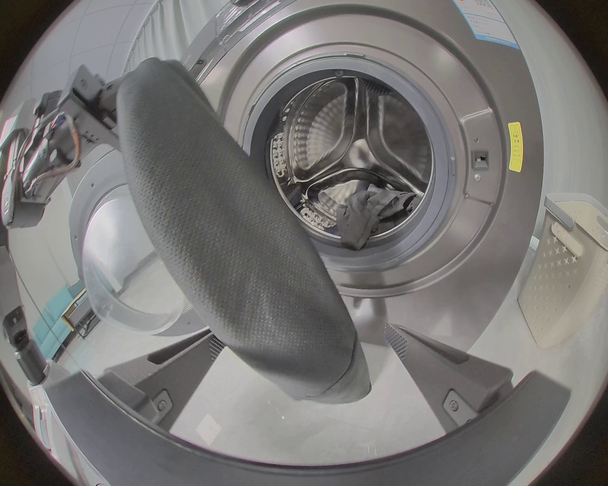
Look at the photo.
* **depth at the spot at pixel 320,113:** 429 millimetres
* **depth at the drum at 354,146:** 419 millimetres
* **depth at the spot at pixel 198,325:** 338 millimetres
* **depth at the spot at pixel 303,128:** 480 millimetres
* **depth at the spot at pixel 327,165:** 497 millimetres
